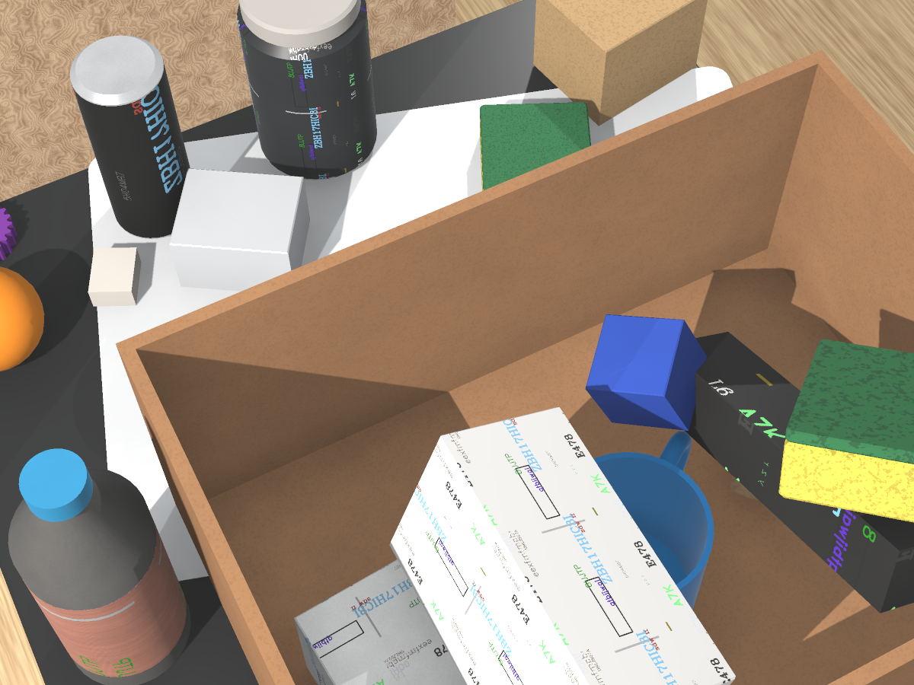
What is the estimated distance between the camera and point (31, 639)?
82.2cm

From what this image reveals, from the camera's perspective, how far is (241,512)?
0.86 m

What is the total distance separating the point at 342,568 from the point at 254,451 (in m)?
0.08

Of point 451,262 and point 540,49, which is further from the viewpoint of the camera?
point 540,49

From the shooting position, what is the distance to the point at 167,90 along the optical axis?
0.88 metres

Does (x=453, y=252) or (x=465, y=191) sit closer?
(x=453, y=252)

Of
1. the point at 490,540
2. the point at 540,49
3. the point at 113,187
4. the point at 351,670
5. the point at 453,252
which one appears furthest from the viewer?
the point at 540,49

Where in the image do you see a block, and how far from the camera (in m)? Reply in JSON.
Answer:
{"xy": [114, 276], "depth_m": 0.929}

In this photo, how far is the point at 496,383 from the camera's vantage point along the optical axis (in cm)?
90.1

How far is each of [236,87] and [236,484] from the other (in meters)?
0.65

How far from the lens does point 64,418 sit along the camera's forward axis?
895mm

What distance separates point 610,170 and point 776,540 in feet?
0.74

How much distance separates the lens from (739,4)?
6.325 ft

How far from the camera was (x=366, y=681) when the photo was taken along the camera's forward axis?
732 mm

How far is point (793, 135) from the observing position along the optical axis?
2.808 ft

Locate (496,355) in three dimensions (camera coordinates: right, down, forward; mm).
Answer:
(23, 7, 891)

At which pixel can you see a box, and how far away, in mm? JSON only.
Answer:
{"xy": [238, 228], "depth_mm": 911}

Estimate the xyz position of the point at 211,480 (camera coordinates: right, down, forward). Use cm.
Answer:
(-13.6, 7.7, 84.7)

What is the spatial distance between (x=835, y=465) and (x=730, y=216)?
0.25m
